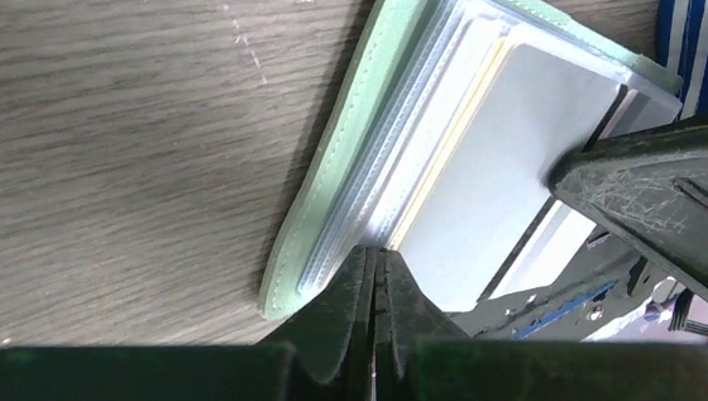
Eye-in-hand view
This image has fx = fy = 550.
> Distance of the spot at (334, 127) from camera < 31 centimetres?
yes
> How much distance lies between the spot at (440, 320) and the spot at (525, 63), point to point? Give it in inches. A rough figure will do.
Roughly 3 inches in a straight line.
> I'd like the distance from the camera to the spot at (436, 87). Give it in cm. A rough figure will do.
The camera is 13 centimetres from the spot at (436, 87).
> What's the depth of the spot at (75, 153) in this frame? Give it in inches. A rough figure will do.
Somewhere near 4 inches.
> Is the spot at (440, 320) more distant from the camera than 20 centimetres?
no
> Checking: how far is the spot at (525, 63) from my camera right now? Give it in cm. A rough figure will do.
The spot at (525, 63) sits about 14 centimetres away.
